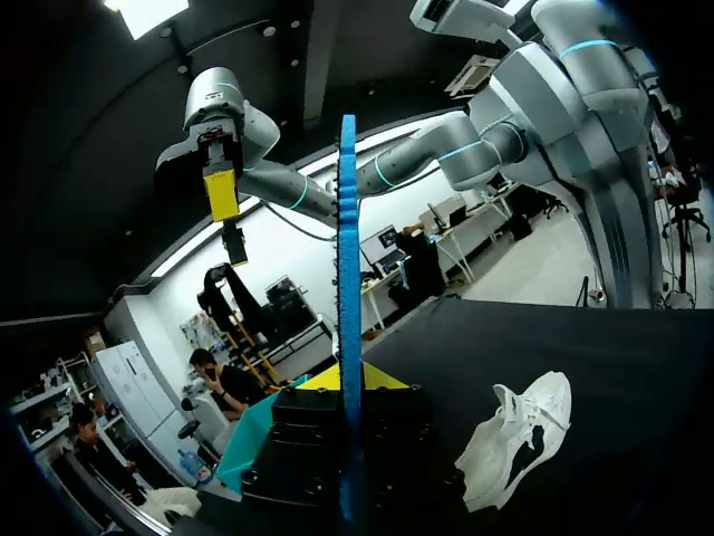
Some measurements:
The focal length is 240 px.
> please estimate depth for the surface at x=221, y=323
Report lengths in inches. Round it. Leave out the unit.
88
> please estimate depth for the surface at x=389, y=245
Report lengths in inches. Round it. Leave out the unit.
133
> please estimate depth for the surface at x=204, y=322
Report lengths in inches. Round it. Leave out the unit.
116
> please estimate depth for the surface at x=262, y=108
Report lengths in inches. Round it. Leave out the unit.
89
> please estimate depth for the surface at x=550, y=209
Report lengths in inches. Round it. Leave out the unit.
116
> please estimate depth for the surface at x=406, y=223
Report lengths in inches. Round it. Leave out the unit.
140
